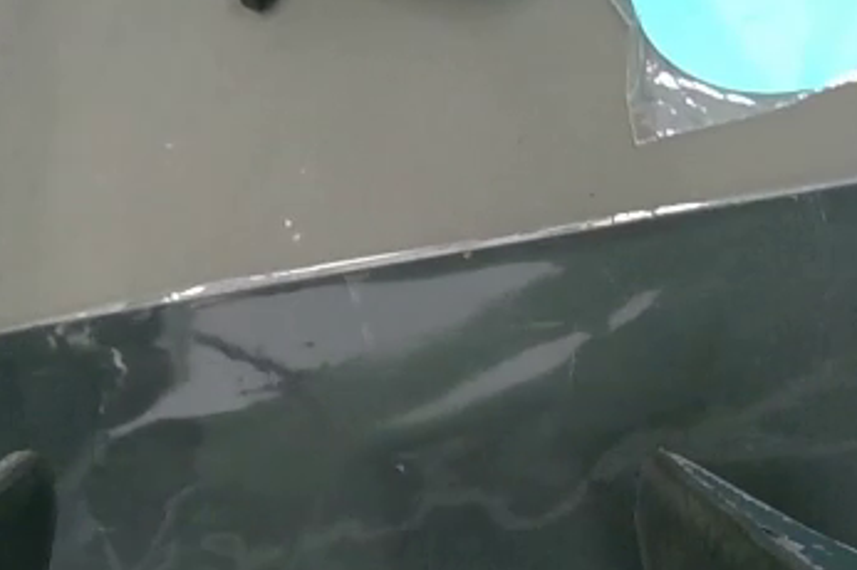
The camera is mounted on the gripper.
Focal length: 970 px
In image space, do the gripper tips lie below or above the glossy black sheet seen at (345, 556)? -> The gripper tips appear above the glossy black sheet seen at (345, 556) in the image.
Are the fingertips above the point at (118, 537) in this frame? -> Yes.
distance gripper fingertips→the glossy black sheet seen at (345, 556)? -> 8.6 cm, roughly.
